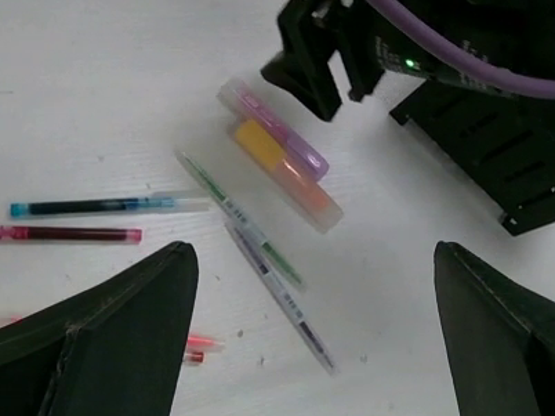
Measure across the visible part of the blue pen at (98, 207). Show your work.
True size ≈ 14.2 cm
Edge pixels: (10, 214), (211, 199)
Size in pixels = √((211 − 10)² + (214 − 199)²) = 202 px
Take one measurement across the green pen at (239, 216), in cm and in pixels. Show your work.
True size ≈ 15.1 cm
Edge pixels: (180, 151), (303, 287)
Size in pixels = √((303 − 180)² + (287 − 151)²) = 183 px
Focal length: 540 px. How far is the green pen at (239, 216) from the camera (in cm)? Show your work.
Distance = focal length × true size / size in pixels = 540 × 15.1 / 183 = 44.6 cm
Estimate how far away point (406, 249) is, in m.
0.505
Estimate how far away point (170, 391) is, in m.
0.127
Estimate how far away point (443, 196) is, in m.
0.544
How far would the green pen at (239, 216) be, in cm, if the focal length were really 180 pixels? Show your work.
Distance = focal length × true size / size in pixels = 180 × 15.1 / 183 = 14.9 cm
